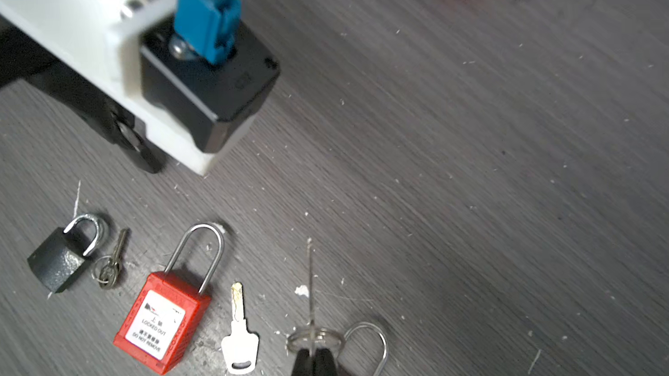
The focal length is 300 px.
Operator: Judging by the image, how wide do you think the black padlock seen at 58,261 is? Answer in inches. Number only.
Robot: 1.3
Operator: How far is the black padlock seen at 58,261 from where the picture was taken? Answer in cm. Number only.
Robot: 20.5
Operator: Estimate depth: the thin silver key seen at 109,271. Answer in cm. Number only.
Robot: 21.1
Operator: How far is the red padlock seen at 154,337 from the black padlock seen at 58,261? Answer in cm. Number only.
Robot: 8.6
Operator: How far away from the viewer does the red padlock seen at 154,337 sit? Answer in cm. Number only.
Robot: 18.6
